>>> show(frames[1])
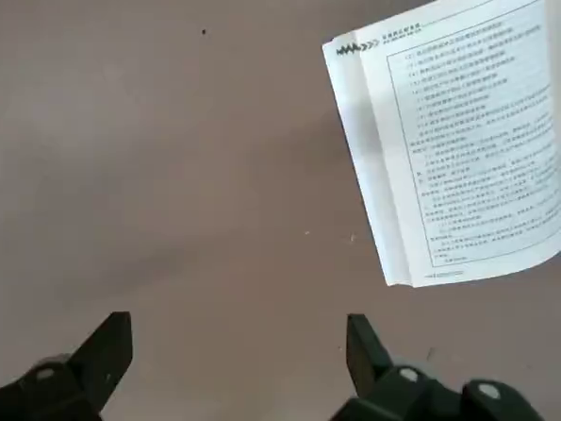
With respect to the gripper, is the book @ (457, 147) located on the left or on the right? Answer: right
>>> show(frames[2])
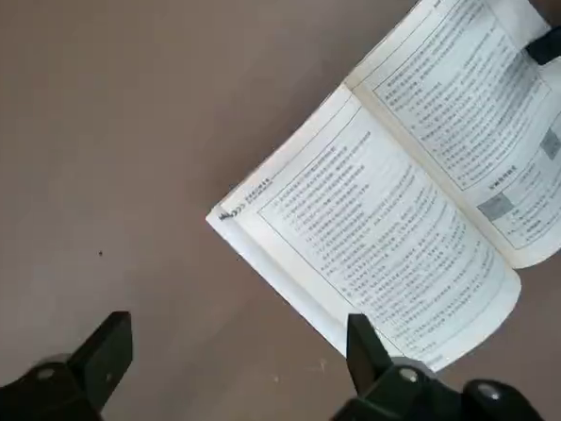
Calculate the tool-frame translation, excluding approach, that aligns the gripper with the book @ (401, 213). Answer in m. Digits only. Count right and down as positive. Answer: [+0.12, -0.02]
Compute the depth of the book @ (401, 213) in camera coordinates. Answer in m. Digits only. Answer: 0.29
